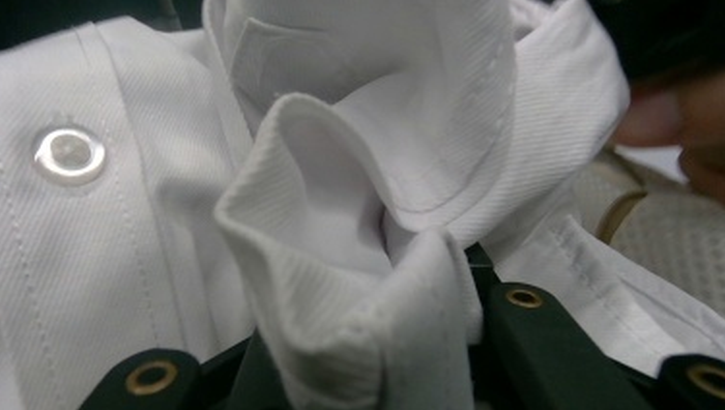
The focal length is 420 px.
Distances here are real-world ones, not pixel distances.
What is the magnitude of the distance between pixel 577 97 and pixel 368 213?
0.175 ft

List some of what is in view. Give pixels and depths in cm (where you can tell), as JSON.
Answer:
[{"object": "white shirt", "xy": [362, 233], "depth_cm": 8.4}, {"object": "clear button", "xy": [70, 155]}, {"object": "mesh bag", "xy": [679, 242]}]

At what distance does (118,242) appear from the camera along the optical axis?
0.10m

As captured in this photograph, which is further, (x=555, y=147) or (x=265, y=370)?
(x=555, y=147)

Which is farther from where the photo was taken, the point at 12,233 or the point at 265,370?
the point at 12,233

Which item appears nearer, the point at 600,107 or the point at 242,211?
the point at 242,211

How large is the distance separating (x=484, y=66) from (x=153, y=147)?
0.08 metres

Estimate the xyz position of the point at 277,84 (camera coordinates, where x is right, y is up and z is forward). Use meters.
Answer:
(-0.022, 0.031, 0.106)

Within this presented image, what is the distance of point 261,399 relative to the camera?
0.183ft

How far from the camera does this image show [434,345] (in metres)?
0.06

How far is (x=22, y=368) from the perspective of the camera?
8.7cm

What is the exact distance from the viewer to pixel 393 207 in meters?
0.09

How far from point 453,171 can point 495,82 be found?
20 mm

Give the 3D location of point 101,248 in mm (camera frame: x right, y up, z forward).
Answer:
(-62, -10, 96)

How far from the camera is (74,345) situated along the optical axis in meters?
0.09

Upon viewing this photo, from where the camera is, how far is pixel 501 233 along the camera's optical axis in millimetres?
100

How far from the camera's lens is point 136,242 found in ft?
0.32
